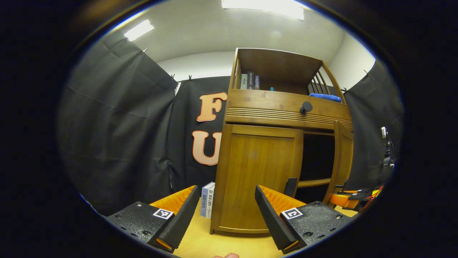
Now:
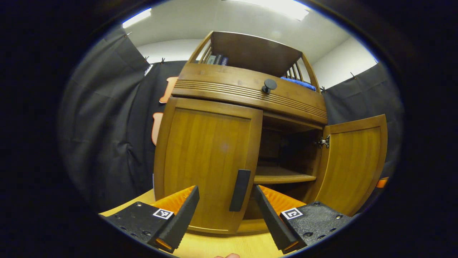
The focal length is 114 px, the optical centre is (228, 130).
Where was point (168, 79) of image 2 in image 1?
[201, 98]
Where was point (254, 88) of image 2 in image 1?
[294, 110]
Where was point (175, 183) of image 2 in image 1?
[234, 194]
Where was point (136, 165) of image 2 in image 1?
[176, 179]
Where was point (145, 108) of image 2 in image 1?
[182, 126]
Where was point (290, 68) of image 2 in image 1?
[314, 77]
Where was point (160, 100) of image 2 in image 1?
[197, 119]
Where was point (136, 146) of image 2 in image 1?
[176, 162]
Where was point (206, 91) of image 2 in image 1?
[256, 118]
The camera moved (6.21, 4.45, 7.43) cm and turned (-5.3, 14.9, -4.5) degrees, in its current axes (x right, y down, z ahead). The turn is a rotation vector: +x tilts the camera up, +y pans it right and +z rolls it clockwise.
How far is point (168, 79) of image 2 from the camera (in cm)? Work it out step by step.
Match in image 1: (201, 98)
Lens distortion: too large to triangulate
Depth by eye ≈ 85.5 cm
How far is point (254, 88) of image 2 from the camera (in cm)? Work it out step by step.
Match in image 1: (294, 110)
Lens distortion: too large to triangulate
Depth by eye ≈ 31.8 cm
